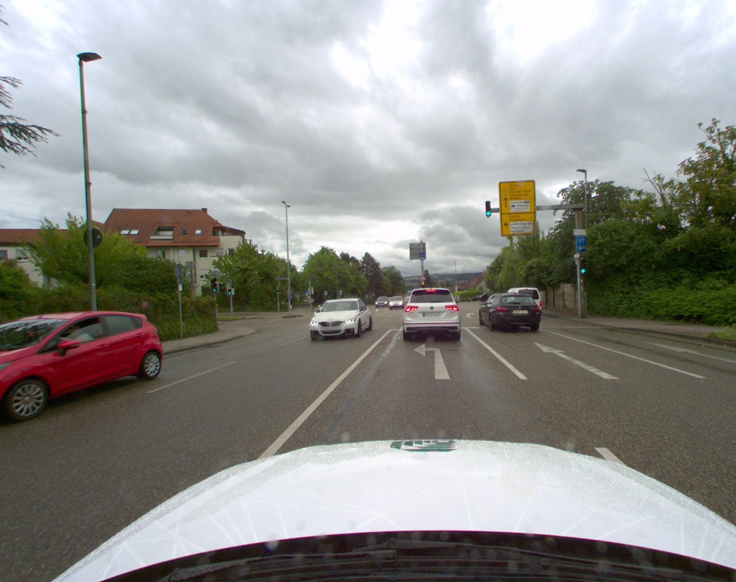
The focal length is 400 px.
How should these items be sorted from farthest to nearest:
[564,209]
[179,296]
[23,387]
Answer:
[564,209] → [179,296] → [23,387]

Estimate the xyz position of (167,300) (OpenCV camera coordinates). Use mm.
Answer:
(-7681, 376, 16657)

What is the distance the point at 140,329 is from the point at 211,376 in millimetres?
1685

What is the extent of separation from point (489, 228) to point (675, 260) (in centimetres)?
931

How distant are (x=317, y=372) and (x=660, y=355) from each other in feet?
25.1

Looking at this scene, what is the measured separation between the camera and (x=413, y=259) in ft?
158

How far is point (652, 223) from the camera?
19566 millimetres

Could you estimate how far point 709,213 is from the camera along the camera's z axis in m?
16.2

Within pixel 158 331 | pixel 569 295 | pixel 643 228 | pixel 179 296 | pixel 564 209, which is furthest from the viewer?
pixel 569 295

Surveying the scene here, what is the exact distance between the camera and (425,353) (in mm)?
9504

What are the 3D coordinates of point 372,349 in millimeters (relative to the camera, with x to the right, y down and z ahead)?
(189, 1549, 10826)

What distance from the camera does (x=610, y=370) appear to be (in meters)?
6.88

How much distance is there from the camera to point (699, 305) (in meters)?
14.8

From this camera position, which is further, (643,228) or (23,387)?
(643,228)

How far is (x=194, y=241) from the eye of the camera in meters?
56.1

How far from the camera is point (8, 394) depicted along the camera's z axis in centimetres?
625

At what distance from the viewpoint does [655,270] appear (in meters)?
18.2

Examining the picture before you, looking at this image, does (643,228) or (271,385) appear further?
(643,228)

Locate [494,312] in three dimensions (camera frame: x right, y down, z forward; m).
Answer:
(4.71, 0.80, 14.17)

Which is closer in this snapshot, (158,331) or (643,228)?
(158,331)

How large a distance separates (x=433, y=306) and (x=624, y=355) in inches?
201

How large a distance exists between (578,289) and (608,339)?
13275 mm

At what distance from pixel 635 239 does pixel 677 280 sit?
8.84ft
